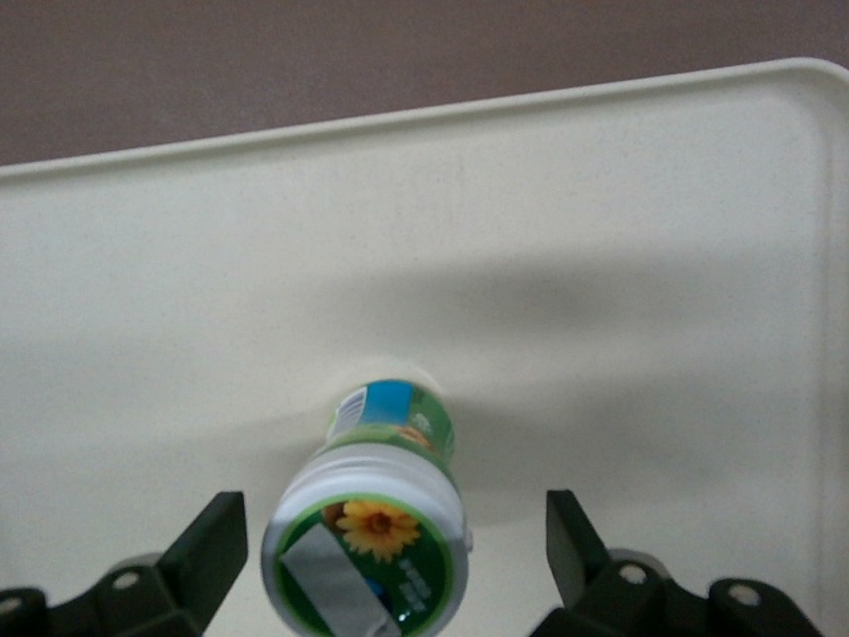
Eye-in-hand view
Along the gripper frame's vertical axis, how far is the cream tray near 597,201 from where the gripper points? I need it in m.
0.093 metres up.

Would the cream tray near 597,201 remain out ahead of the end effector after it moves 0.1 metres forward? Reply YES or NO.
NO.

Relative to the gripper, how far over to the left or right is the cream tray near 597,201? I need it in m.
0.073 metres to the right.

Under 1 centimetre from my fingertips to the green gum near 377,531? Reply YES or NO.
NO.

